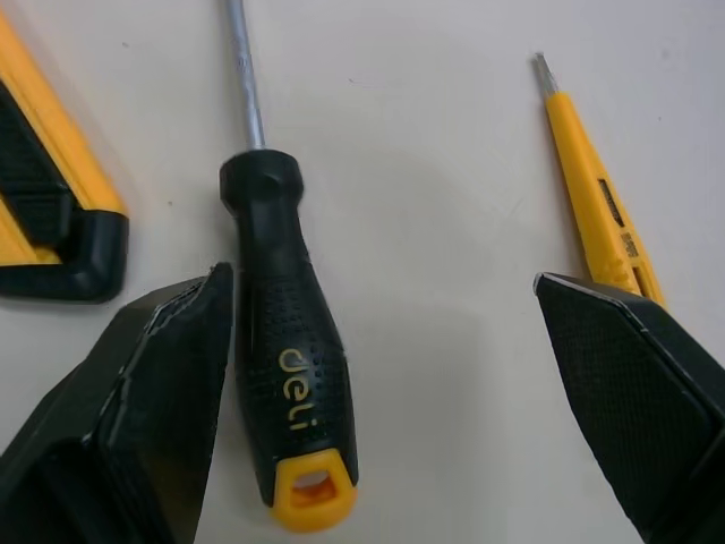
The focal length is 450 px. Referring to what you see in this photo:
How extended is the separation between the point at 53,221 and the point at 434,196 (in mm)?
105

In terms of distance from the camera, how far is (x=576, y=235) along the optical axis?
0.481 feet

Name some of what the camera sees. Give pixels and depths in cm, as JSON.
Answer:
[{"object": "loose screwdriver", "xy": [289, 340], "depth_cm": 10.2}]

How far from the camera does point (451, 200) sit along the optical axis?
0.470ft

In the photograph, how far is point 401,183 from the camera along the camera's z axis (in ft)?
0.464

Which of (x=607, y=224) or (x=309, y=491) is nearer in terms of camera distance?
(x=309, y=491)

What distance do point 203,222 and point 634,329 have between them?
4.25 inches

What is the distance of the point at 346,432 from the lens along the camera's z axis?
0.336 feet

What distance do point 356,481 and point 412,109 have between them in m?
0.113

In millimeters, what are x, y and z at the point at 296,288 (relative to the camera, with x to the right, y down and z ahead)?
(-15, 4, 108)

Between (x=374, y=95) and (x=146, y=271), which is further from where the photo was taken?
(x=374, y=95)

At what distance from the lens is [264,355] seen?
10.1cm

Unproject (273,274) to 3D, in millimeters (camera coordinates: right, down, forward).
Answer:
(-21, 1, 109)

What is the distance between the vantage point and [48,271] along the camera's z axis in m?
0.110

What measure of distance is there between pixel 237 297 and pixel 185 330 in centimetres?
3.9

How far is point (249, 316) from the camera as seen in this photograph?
10.5cm

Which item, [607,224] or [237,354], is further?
[607,224]

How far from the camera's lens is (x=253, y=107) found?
13.5 centimetres
